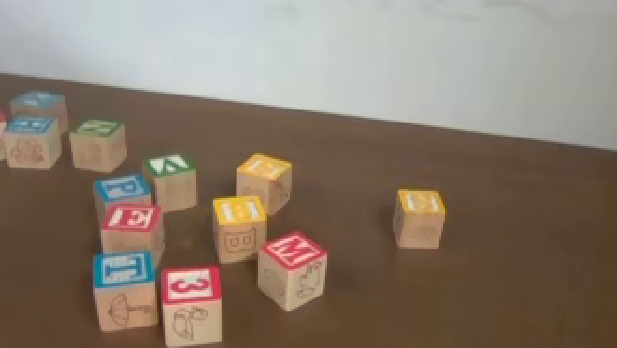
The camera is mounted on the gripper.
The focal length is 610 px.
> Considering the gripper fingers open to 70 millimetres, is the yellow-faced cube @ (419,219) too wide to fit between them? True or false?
False
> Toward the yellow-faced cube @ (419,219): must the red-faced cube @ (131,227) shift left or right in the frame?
Right
